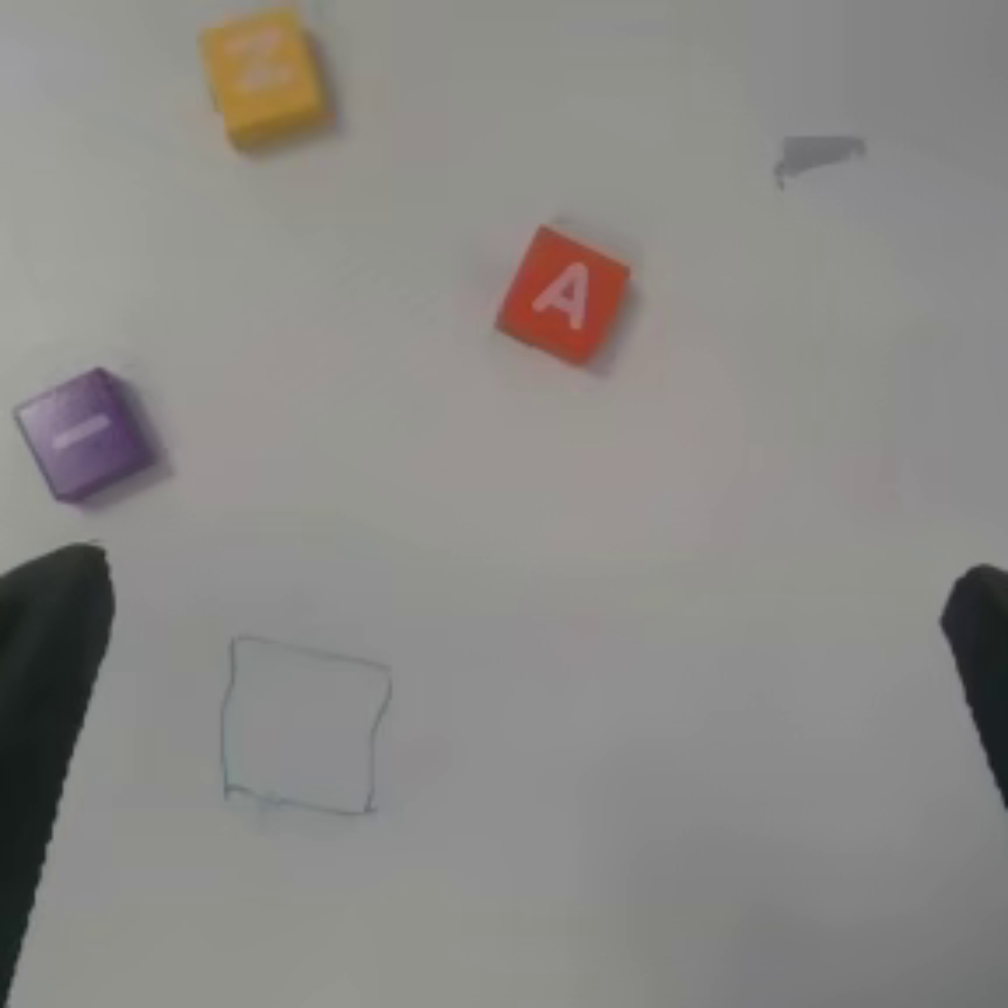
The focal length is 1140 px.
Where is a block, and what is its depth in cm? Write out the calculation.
Pixel: (568, 285)
Edges: (515, 275), (614, 320)
Size in the image = sqrt((614 - 515)^2 + (320 - 275)^2) = 109 px
Real size: about 3.2 cm
Depth = focal length * real size / size in the image = 1140 * 3.2 / 109 = 33.5 cm
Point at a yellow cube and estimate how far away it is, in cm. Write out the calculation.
Pixel: (264, 82)
Edges: (216, 93), (313, 61)
Size in the image = sqrt((313 - 216)^2 + (93 - 61)^2) = 102 px
Real size: about 2.9 cm
Depth = focal length * real size / size in the image = 1140 * 2.9 / 102 = 32.4 cm
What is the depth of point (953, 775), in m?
0.355
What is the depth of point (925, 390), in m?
0.349
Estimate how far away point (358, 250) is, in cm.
34.5
